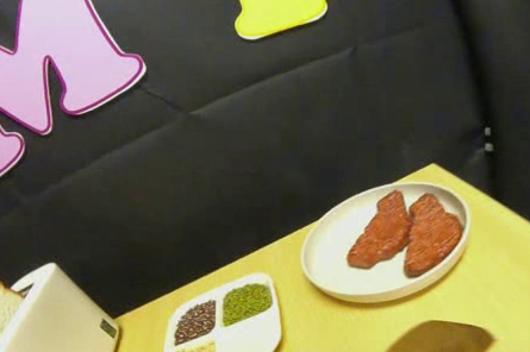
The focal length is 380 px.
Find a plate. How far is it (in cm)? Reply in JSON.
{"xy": [359, 286], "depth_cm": 41.1}
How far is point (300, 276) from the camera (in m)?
0.482
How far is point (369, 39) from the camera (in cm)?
63.9
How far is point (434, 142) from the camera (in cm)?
77.3
